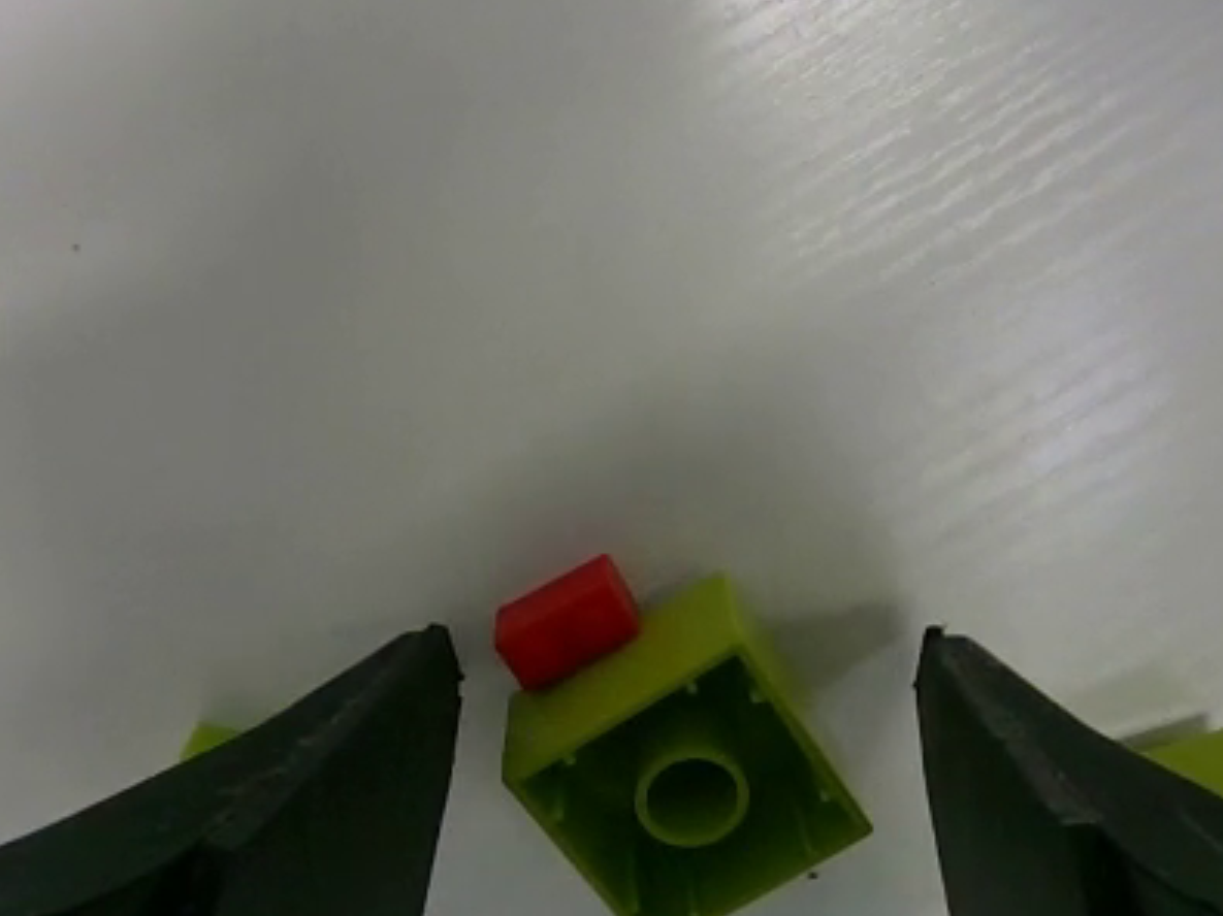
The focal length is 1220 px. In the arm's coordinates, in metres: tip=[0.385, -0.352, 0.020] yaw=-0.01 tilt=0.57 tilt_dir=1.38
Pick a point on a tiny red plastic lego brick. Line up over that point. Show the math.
Tiny red plastic lego brick: pixel (583, 614)
Going straight down, the gripper lands at: (681, 656)
Error right in the picture ~ -0.012 m
Error up in the picture ~ 0.006 m
Picture right, in the arm's axes = (cos(yaw), sin(yaw)) = (cos(-0.01), sin(-0.01)) = (1.000, -0.010)
Picture up, in the arm's axes = (-sin(yaw), cos(yaw)) = (0.010, 1.000)
Move = error right * picture right + error up * picture up = -0.012 * (1.000, -0.010) + 0.006 * (0.010, 1.000) = (-0.012, 0.006) m
Target = tip + move = (0.385, -0.352) + (-0.012, 0.006) = (0.373, -0.346) m
Length of the move = sqrt((-0.012)**2 + 0.006**2) = 0.013 m
Lined up already (within 0.02 m)? 0.013 < 0.02, so yes
